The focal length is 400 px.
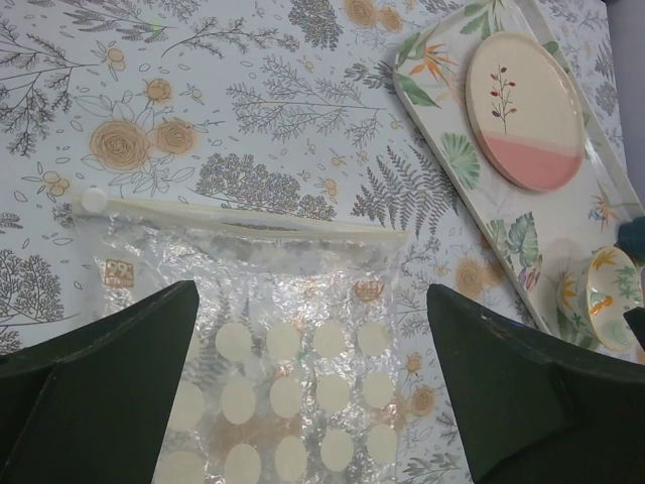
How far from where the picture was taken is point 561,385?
70 millimetres

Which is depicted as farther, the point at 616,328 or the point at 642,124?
the point at 642,124

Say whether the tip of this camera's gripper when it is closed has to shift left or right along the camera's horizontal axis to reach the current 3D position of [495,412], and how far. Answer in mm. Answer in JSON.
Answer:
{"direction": "right", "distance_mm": 45}

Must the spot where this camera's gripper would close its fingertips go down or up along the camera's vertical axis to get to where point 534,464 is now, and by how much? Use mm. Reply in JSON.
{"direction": "down", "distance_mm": 26}

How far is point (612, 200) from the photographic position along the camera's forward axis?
58.3cm

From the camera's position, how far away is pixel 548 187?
494 mm

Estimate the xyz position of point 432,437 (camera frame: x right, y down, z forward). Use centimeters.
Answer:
(11.7, 19.0, 38.9)

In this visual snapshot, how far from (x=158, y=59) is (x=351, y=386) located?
31.0cm

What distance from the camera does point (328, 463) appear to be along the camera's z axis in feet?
0.98

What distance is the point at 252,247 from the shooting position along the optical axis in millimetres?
331

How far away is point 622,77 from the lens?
0.68 meters

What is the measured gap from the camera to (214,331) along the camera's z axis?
0.961 feet

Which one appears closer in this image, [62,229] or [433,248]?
[62,229]

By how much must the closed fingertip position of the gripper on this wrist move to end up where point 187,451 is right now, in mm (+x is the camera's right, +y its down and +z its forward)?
(-79, 112, 98)

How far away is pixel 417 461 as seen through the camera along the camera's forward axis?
0.38 meters

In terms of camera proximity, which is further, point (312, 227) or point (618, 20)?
point (618, 20)

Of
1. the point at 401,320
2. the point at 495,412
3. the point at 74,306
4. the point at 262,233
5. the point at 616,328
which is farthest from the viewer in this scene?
the point at 616,328

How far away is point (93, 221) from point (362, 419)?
0.26 metres

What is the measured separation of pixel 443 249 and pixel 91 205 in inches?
13.17

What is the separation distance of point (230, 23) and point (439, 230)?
0.947ft

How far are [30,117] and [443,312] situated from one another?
0.30 metres

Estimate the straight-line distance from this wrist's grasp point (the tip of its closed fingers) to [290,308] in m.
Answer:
0.20

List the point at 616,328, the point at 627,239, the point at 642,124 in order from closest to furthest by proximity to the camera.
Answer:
the point at 616,328 → the point at 627,239 → the point at 642,124

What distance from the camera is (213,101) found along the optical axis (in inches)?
13.06

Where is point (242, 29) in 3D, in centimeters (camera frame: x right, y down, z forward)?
(-6.5, -19.4, 35.2)

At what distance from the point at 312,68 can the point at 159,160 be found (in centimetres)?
17.6

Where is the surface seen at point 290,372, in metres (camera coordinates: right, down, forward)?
(-0.019, 0.100, 0.312)
